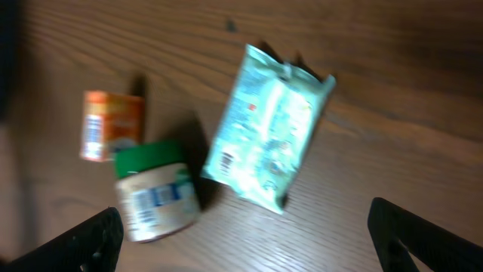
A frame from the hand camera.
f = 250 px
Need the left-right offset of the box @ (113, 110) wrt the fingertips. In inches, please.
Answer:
Around 5.3 inches to the left.
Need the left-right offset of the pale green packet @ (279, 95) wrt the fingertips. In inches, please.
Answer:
Around 1.3 inches to the right.
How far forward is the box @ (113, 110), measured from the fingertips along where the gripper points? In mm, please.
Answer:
175 millimeters ahead.
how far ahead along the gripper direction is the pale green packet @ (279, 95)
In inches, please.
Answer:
Roughly 4.9 inches.
